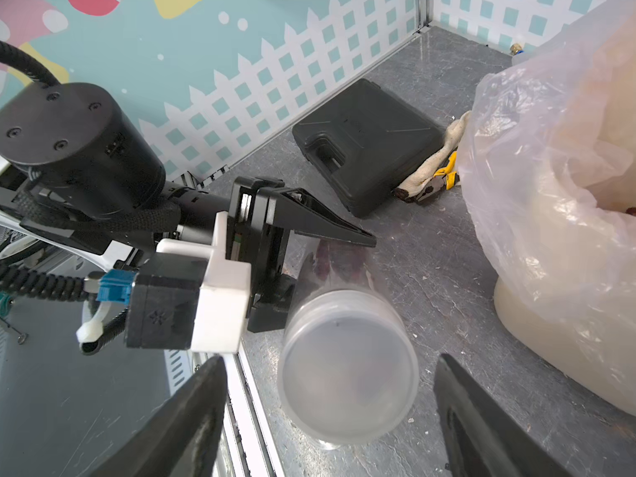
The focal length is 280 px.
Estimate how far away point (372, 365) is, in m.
0.111
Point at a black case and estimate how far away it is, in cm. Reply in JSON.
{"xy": [367, 139], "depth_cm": 48.8}
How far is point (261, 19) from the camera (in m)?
0.581
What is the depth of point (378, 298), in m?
0.119
